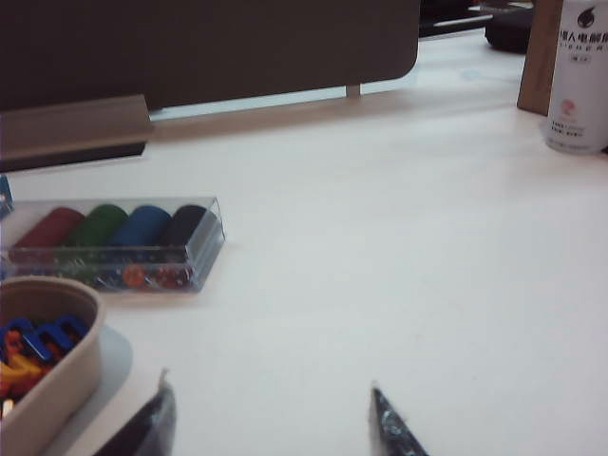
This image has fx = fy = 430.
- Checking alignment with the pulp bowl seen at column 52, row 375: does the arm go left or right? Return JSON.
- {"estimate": "left"}
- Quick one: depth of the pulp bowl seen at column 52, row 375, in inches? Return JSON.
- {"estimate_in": 8.6}
